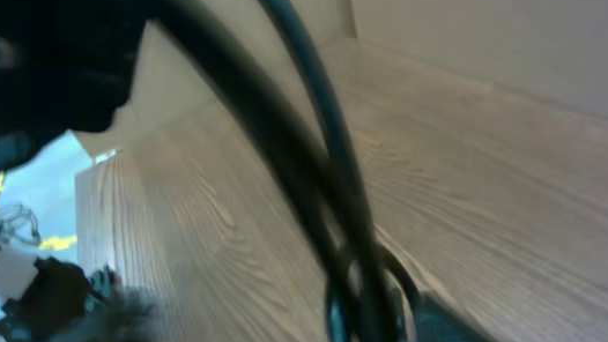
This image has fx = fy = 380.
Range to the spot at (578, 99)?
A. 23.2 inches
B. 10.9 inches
A.
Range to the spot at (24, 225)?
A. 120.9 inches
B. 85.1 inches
B.
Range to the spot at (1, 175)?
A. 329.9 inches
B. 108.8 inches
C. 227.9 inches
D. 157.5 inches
B.
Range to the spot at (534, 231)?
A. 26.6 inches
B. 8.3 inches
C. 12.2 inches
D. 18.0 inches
D.
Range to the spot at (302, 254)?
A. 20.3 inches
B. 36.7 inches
A.
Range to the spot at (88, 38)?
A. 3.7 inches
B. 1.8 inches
A.
